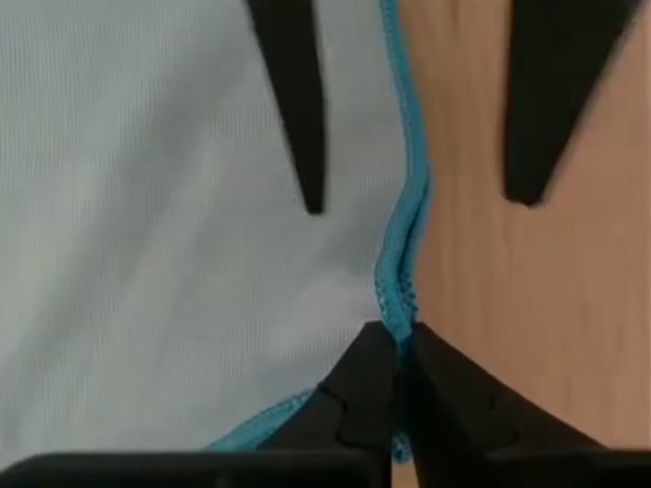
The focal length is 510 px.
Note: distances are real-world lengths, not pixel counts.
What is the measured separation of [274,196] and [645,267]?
0.122 metres

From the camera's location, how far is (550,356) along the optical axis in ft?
0.507

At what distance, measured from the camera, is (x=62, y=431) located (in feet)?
0.489

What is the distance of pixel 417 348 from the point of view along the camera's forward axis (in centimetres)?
9.0

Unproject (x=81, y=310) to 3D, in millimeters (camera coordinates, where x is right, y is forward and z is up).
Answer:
(-73, 156, -20)

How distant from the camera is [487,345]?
0.155 m

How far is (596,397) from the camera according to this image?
15.2 centimetres

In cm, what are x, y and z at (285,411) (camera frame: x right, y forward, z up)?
(-1.2, 15.0, -4.9)

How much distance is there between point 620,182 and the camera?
166 mm

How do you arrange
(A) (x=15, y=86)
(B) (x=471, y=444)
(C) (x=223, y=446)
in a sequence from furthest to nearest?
(A) (x=15, y=86) > (C) (x=223, y=446) > (B) (x=471, y=444)

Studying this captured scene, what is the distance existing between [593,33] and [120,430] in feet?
0.501

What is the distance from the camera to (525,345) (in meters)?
0.155

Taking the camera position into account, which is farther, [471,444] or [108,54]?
[108,54]

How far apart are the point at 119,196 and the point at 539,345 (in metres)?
0.139

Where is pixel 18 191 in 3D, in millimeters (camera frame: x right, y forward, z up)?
(-95, 162, 16)

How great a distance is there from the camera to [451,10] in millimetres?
176

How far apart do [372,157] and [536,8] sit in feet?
0.245

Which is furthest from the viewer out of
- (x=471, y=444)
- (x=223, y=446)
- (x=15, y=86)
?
(x=15, y=86)

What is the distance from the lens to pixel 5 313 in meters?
0.155

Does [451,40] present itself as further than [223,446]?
Yes

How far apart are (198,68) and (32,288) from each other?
8.6 cm

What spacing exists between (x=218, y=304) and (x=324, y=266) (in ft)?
0.112
